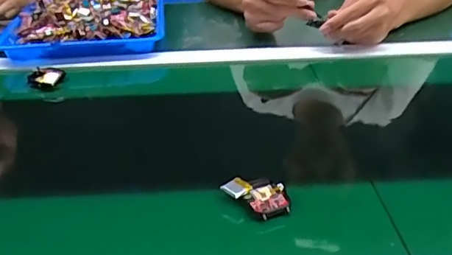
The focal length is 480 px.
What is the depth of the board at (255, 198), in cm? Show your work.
Edges: (220, 189), (287, 193)
Real span ~ 5.8 cm
Span in the image = sqrt((287 - 220)**2 + (193 - 189)**2) = 67 px
Distance from the camera = focal length * real span / span in the image = 480 * 5.8 / 67 = 41.6 cm
